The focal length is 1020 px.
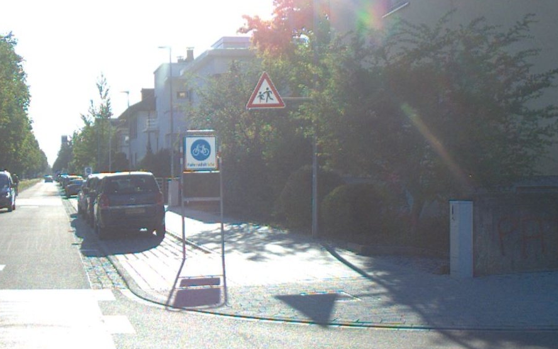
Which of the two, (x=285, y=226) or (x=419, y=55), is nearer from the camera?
(x=419, y=55)

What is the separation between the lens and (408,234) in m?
20.1

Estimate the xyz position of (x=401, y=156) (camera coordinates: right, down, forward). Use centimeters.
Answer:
(234, -34, 1969)

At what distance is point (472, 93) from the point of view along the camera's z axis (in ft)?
72.7

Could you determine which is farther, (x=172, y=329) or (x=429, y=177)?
(x=429, y=177)

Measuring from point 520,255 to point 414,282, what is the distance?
148 centimetres

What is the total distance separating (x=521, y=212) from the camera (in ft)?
45.7

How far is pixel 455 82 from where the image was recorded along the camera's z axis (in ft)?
66.8

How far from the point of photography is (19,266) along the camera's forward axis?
18.1m

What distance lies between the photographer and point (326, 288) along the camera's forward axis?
13.3m

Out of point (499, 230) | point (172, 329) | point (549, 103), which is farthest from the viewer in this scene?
point (549, 103)

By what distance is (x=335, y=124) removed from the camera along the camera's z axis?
1931cm

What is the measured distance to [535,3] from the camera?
883 inches

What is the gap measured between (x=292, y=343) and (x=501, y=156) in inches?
439

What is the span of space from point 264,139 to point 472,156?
15693 mm

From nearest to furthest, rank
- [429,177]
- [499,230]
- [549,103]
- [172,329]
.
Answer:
[172,329]
[499,230]
[429,177]
[549,103]

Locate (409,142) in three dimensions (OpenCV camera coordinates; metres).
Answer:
(2.49, -0.59, 19.67)

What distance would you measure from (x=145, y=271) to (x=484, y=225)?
232 inches

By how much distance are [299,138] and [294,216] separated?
7.35 metres

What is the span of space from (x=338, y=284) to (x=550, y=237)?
9.60 ft

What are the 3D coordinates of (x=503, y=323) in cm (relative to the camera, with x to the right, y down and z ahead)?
(230, 146, 1070)

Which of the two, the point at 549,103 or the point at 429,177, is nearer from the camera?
the point at 429,177

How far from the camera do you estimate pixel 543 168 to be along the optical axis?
22450 mm
